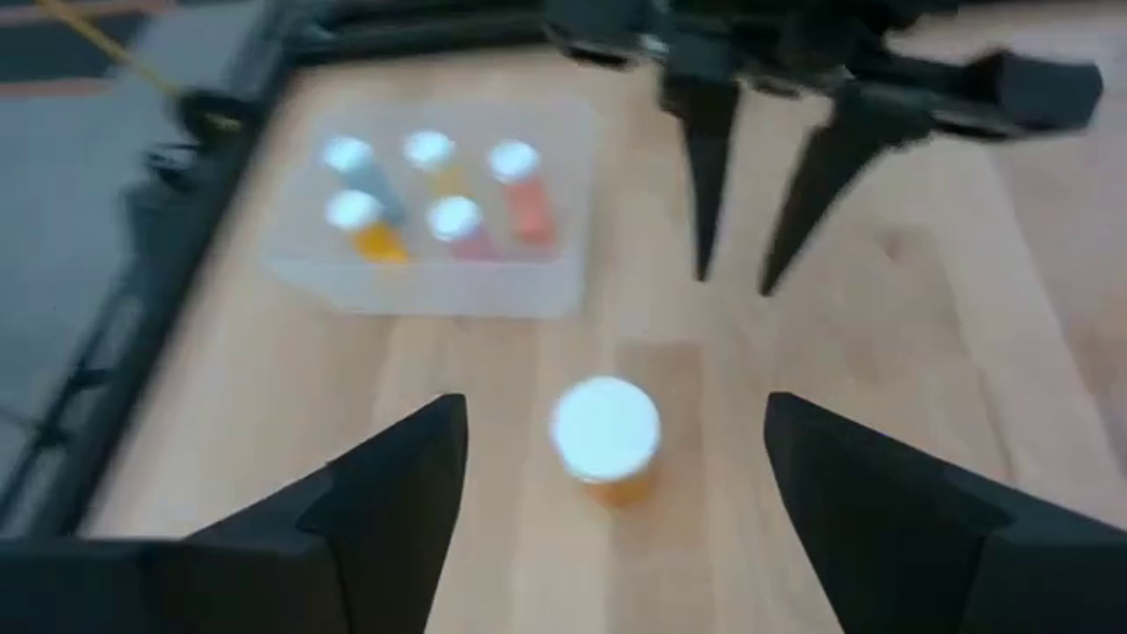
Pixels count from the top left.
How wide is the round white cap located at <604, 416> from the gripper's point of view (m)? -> 0.045 meters.
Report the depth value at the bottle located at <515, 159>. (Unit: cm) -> 32.8 centimeters.
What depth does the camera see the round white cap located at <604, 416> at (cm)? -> 24.0 centimeters.
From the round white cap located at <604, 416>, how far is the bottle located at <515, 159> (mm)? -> 166 millimeters.
